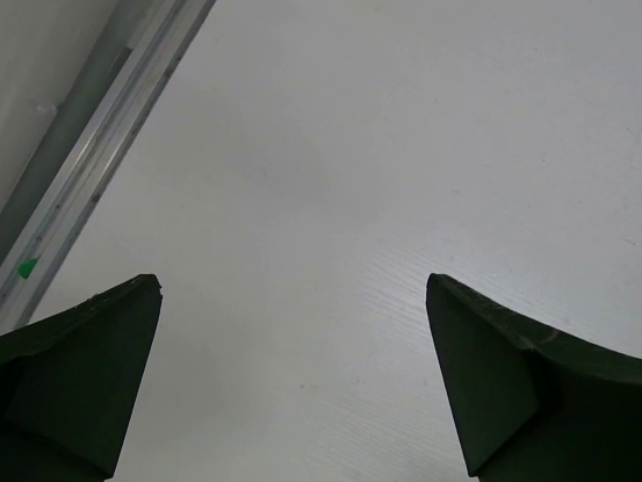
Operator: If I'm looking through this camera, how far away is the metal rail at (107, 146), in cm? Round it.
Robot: around 37 cm
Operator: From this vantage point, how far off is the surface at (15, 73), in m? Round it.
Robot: around 0.34 m
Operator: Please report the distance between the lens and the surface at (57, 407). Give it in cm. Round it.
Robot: around 9 cm
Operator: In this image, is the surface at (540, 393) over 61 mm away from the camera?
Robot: yes
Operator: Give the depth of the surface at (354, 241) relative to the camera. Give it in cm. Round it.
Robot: around 35 cm
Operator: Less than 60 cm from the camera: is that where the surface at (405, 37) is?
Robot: yes
